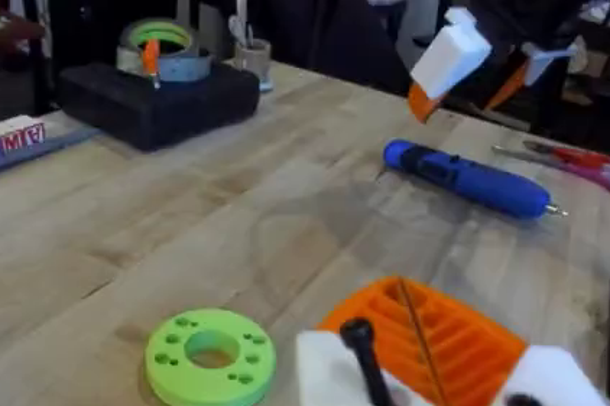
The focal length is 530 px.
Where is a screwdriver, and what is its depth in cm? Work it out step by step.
Pixel: (493, 187)
Endpoints: (386, 147), (566, 215)
Span in pixels = sqrt((566 - 386)^2 + (215 - 147)^2) = 192 px
Actual span: about 23.7 cm
Distance from the camera = focal length * actual span / span in pixels = 530 * 23.7 / 192 = 65.4 cm
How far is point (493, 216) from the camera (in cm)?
62.5
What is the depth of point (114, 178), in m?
0.587
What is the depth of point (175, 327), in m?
0.377
